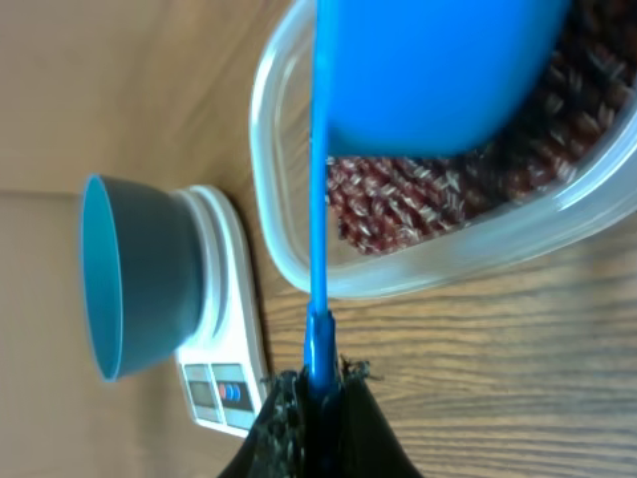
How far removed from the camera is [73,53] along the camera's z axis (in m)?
0.588

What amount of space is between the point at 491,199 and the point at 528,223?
3.4 centimetres

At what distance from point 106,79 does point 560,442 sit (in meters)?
0.707

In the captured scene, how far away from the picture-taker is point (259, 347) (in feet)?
1.114

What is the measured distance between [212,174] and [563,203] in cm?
36.0

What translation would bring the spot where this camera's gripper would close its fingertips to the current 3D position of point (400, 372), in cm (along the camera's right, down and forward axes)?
(4.1, 3.8, 13.7)

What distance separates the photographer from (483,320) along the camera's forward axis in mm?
191

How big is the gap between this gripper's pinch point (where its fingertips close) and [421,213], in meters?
0.080

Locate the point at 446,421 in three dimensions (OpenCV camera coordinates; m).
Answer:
(0.063, 0.090, 0.209)

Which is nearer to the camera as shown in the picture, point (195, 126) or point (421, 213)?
point (421, 213)

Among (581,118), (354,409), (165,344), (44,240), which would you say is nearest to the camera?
(354,409)

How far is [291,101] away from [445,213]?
0.296ft

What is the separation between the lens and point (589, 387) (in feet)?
0.513

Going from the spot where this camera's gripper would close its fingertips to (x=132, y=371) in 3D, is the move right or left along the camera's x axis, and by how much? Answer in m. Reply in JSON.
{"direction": "left", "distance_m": 0.143}

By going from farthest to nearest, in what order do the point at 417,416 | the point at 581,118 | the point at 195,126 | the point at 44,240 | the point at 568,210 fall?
the point at 44,240 → the point at 195,126 → the point at 417,416 → the point at 581,118 → the point at 568,210

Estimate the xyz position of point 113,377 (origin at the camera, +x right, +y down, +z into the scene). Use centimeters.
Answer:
(-15.2, 10.3, 32.4)

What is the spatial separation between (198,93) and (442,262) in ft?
1.251

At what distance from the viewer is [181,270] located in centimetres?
31.9

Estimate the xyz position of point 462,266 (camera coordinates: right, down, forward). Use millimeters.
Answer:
(40, 8, 118)

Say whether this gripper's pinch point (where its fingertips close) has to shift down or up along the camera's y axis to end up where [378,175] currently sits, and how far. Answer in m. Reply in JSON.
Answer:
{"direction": "up", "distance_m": 0.059}

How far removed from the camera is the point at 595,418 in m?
0.155

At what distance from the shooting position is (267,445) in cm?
6.2

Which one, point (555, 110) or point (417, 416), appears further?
point (417, 416)

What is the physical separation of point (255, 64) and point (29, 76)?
46.3cm

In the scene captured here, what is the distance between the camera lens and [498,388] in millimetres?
186

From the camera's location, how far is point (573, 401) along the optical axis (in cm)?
16.1

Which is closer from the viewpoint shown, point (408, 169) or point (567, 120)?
point (567, 120)
